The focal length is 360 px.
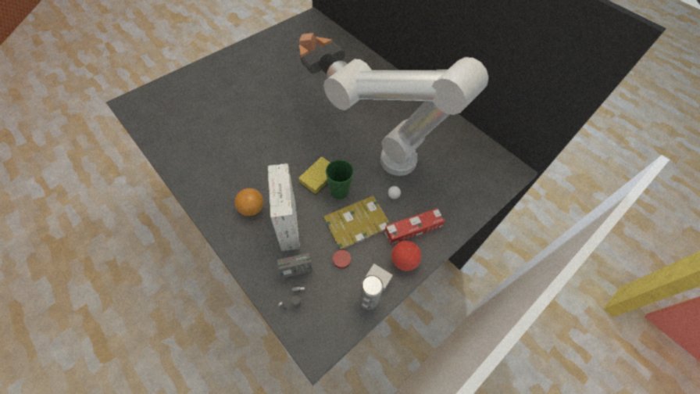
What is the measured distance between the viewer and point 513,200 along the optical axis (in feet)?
4.570

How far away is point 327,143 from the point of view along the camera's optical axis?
1266 mm

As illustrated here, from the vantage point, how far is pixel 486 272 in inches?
79.89

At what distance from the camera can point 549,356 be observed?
181.0 centimetres

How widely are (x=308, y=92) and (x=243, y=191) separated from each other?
1.737 ft

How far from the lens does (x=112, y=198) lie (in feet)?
7.197

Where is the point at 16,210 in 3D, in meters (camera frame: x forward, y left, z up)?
(2.132, 1.973, -0.081)

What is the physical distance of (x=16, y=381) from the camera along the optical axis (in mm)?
1677

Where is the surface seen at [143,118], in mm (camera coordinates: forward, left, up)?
(1297, 743, 282)

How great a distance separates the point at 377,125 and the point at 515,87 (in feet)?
1.518

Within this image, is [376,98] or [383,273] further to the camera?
[383,273]

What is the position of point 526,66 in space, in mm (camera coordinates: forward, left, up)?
(1048, -511, 378)

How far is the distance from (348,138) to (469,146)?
43.0 cm

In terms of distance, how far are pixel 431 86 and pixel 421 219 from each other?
399 mm

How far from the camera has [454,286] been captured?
198.1cm

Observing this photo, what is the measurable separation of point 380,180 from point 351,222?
7.55 inches

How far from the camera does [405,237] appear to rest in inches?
42.03

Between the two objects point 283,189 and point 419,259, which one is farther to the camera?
point 419,259

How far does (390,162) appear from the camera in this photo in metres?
1.188

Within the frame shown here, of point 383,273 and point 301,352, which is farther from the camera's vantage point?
point 383,273

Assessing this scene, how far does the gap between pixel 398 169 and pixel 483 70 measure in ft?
1.393
